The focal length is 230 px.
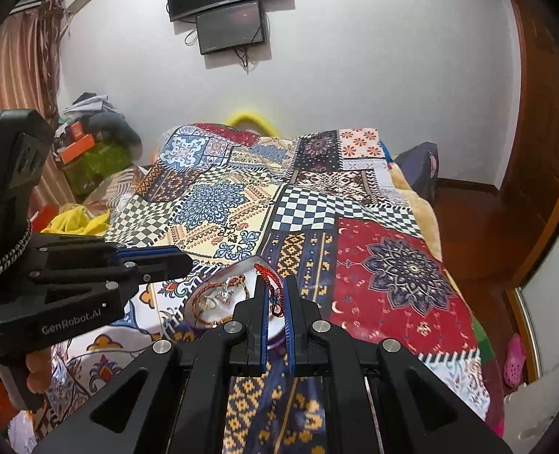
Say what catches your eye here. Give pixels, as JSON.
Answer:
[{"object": "red cord bracelet", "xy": [270, 272]}]

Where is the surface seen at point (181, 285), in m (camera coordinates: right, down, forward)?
(-0.117, 0.071, 0.248)

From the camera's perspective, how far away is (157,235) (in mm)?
330

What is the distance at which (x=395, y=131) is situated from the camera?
1.226 metres

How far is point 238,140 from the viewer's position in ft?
2.277

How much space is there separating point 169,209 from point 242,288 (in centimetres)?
26.3

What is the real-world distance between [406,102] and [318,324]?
1502mm

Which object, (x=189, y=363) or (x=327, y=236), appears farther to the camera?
(x=327, y=236)

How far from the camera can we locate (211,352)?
6.3 cm

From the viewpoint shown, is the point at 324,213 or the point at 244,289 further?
the point at 324,213

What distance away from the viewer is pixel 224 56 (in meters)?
1.045

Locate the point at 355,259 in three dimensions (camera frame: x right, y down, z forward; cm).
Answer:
(8.3, 3.6, 23.8)

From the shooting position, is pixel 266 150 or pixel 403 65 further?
pixel 403 65

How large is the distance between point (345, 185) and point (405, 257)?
0.330 metres

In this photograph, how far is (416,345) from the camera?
14.8cm

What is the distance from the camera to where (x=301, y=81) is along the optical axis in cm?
112.1

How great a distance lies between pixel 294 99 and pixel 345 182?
36.21 inches

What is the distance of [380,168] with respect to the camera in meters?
0.563
